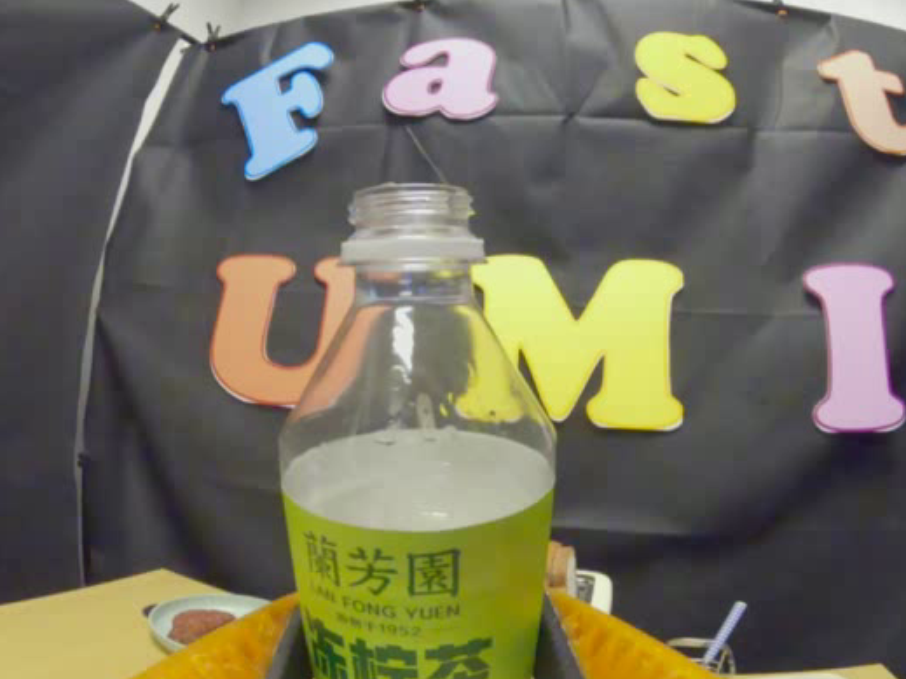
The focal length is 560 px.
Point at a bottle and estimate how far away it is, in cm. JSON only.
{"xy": [416, 438], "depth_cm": 11.5}
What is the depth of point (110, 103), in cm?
96.4
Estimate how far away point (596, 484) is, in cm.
75.2
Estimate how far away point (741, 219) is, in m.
0.747
